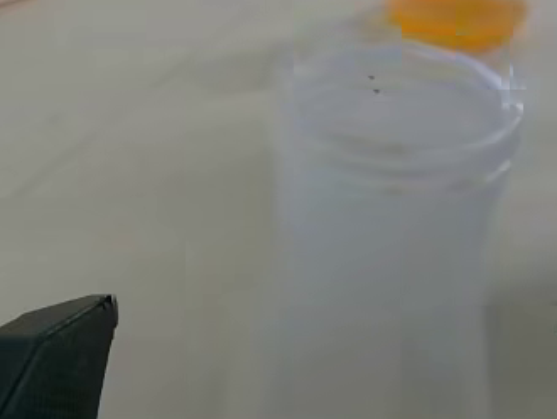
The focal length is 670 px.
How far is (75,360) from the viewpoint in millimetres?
81

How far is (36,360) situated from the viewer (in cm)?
7.1

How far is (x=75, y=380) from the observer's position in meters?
0.080

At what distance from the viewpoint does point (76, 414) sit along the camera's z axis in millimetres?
79

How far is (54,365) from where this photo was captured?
0.075 metres

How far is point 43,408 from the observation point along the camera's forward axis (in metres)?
0.070

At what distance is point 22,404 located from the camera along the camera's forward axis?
0.217 feet

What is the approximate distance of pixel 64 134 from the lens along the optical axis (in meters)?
0.366
